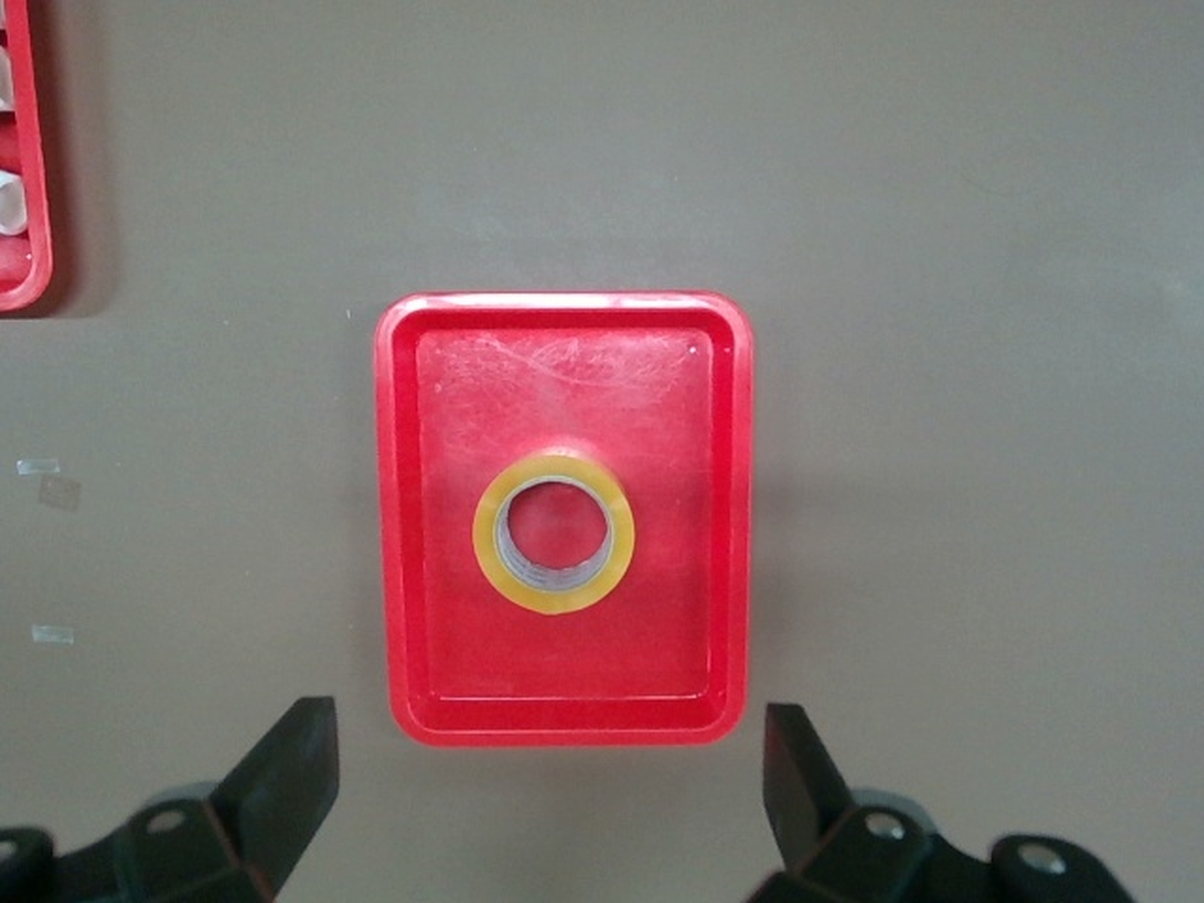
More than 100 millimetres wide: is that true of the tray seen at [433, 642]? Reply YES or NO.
YES
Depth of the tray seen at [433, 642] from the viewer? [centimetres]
It's 56.5 centimetres away.
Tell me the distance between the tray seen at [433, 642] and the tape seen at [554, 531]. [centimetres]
Best guess: 12.9 centimetres.
